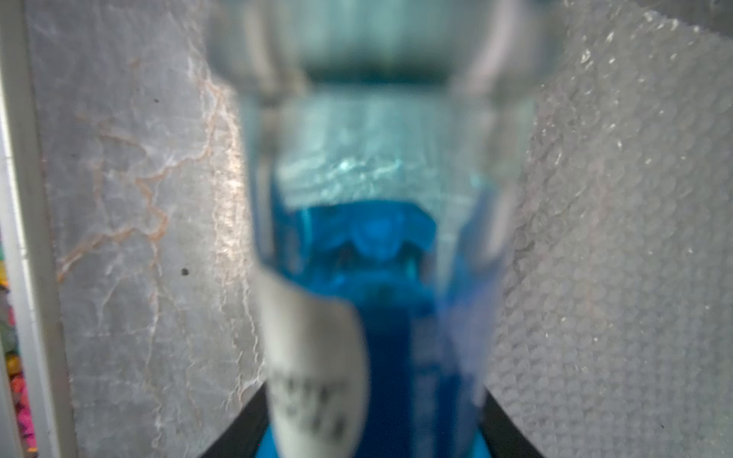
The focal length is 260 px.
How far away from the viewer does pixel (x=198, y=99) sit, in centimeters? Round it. 10 centimeters
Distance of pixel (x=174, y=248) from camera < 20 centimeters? yes
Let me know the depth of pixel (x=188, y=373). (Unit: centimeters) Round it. 13 centimeters
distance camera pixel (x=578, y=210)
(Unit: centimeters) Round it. 12 centimeters
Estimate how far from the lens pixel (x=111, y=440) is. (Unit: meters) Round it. 0.14 meters
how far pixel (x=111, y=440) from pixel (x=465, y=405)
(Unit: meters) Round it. 0.19 meters
